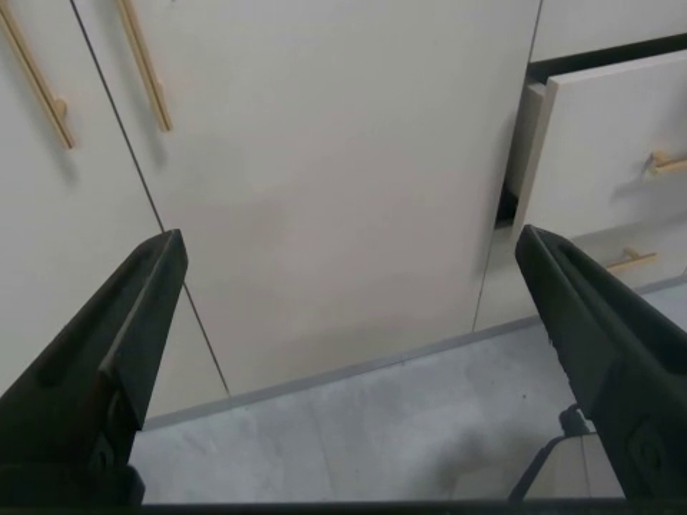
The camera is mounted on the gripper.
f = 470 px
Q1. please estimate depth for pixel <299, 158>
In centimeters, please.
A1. 38.9 centimeters

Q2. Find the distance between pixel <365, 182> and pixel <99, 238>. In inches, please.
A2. 9.3 inches

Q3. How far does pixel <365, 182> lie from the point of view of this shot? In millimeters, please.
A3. 419 millimeters

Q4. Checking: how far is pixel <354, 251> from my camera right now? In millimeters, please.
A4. 463 millimeters

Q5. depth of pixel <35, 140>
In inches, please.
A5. 12.9 inches

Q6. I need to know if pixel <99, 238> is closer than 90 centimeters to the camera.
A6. yes

